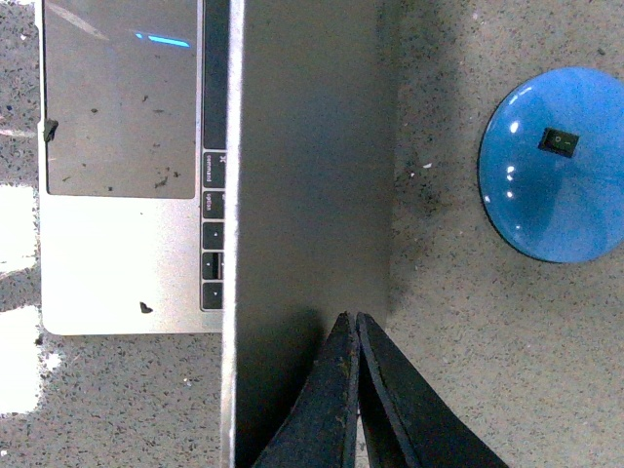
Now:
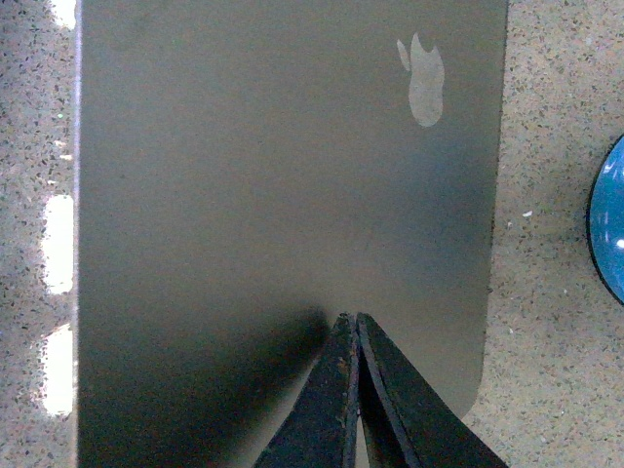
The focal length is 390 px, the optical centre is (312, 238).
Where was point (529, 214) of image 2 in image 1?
[429, 165]
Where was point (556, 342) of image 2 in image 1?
[454, 277]
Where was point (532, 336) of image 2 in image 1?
[434, 272]
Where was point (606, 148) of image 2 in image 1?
[492, 109]
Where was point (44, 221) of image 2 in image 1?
out of view
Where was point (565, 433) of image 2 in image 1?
[464, 354]
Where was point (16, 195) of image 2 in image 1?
out of view
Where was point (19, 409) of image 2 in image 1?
out of view
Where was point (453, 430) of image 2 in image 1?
on the gripper
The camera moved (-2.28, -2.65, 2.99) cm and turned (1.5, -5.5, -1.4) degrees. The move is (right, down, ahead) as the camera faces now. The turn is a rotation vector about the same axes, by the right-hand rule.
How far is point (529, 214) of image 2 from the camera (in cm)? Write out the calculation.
Match in image 1: (429, 165)
Lens distortion: small
Without the rotation = (429, 165) rotated by (-1.5, 5.5, 1.4) degrees = (472, 177)
Disparity in x = 472 - 529 = -57 px
Pixels from centre = 472 - 312 = 160 px
Depth = (focal length · move right - pixels from centre · move ahead) / disparity = (390 · (-2.28) - 160 · 2.99) / (-57) = (-889.2 - 478.4) / (-57) = -1367.6 / (-57) = 24.0 cm
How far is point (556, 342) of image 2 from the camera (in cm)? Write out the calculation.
Match in image 1: (454, 277)
Lens distortion: small
Without the rotation = (454, 277) rotated by (-1.5, 5.5, 1.4) degrees = (497, 293)
Disparity in x = 497 - 556 = -59 px
Pixels from centre = 497 - 312 = 185 px
Depth = (focal length · move right - pixels from centre · move ahead) / disparity = (390 · (-2.28) - 185 · 2.99) / (-59) = (-889.2 - 553.15) / (-59) = -1442.35 / (-59) = 24.4 cm
